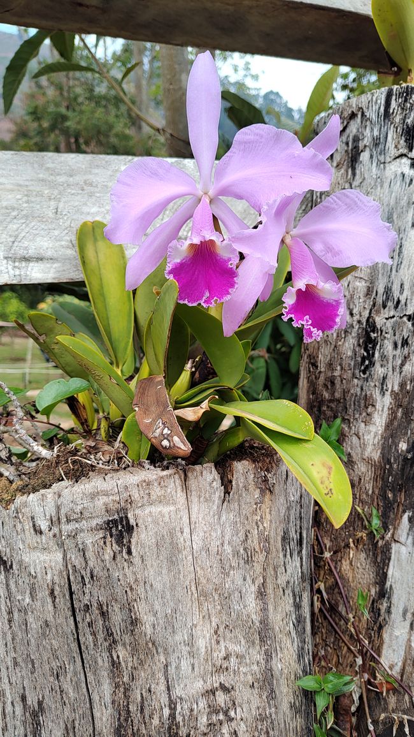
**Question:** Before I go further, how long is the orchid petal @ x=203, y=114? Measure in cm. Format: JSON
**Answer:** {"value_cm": 9.8}

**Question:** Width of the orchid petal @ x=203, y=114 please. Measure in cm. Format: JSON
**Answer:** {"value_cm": 2.3}

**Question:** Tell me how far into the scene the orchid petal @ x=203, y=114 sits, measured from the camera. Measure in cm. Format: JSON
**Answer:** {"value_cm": 42.9}

